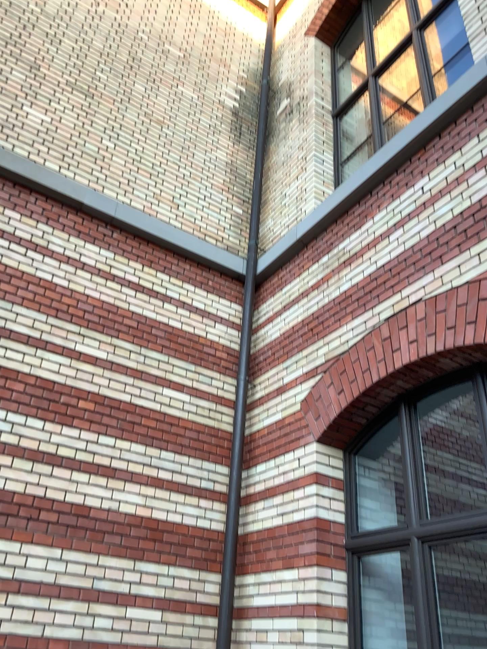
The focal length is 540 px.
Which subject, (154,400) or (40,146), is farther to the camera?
(40,146)

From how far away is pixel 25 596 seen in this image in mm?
3209

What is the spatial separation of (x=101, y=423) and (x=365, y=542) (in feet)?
6.43

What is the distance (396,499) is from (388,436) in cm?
45

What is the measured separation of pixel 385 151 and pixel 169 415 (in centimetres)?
260

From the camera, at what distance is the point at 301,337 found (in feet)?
14.1

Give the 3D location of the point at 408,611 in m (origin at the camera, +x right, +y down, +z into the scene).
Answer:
(0.88, 1.52, 2.89)

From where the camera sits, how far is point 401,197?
3.78 meters

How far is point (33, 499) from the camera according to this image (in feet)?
11.3

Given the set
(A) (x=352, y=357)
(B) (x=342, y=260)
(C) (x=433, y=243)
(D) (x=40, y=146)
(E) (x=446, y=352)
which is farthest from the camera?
(D) (x=40, y=146)

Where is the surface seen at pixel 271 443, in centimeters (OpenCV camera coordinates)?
(22, 92, 418)

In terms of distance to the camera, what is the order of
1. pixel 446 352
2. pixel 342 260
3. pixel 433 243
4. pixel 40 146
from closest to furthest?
pixel 446 352 < pixel 433 243 < pixel 342 260 < pixel 40 146

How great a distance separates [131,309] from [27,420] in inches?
48.6

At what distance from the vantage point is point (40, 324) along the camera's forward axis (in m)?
3.93

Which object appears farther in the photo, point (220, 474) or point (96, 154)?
point (96, 154)

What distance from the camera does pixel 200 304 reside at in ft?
15.9

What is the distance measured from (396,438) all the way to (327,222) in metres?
1.85

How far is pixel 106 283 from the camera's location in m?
4.39

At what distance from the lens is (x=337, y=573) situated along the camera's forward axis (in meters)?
3.32

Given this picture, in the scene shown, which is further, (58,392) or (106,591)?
(58,392)

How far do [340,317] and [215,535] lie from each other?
1.86 metres

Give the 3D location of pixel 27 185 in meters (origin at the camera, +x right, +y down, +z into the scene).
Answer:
(-1.74, -1.13, 4.35)

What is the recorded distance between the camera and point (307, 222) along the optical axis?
4806 mm
